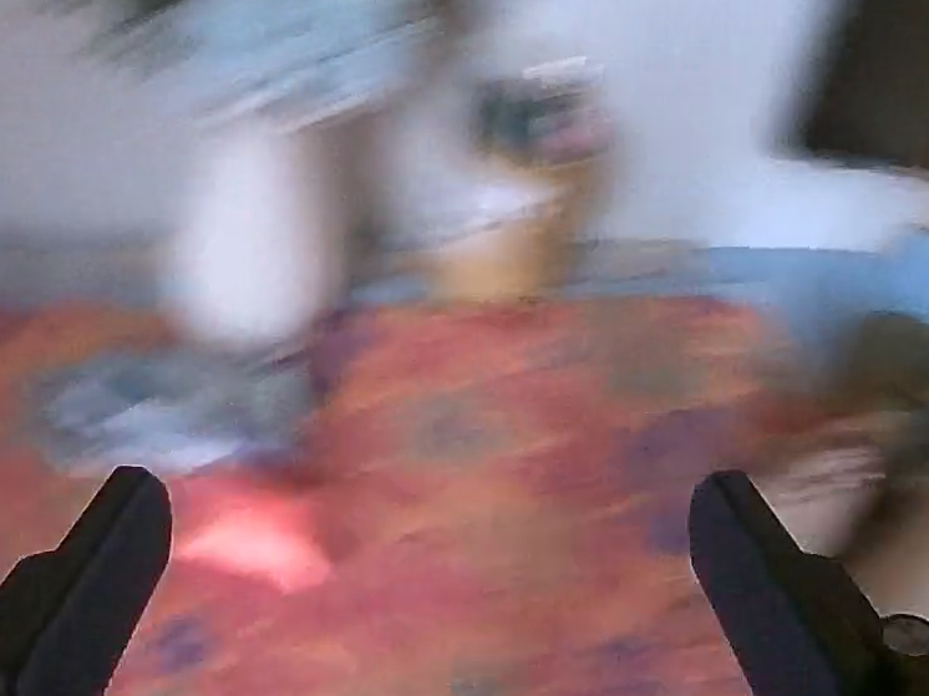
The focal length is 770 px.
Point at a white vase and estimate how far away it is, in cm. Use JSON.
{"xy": [260, 233], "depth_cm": 38.3}
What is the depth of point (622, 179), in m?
0.59
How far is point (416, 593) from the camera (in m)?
0.34
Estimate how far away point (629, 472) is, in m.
0.42
